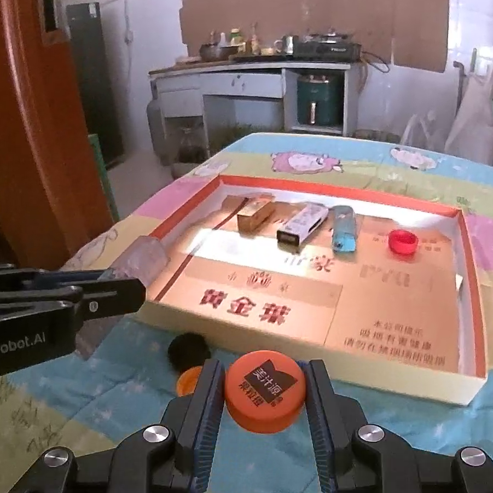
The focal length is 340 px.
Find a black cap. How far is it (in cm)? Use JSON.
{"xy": [189, 348], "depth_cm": 23.6}
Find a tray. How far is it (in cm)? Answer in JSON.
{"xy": [416, 389], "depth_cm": 19.6}
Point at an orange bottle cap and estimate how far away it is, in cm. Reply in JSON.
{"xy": [264, 392], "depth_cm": 11.3}
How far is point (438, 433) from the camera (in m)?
0.18
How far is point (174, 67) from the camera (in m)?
1.68
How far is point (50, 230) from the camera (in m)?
0.32
